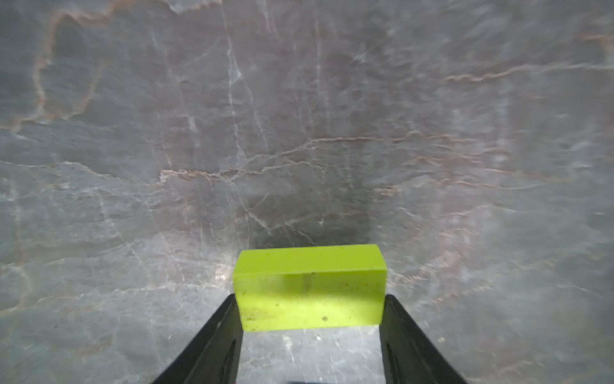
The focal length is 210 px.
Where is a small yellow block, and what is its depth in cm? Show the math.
Position in the image: (312, 287)
Endpoints: (235, 291), (385, 284)
Size in pixels = sqrt((385 - 235)^2 + (291 - 284)^2) = 150 px
Physical size: about 6.2 cm
Depth = focal length * physical size / size in pixels = 210 * 6.2 / 150 = 8.7 cm
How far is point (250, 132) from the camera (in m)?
0.091
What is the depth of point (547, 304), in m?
0.123
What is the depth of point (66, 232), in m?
0.101
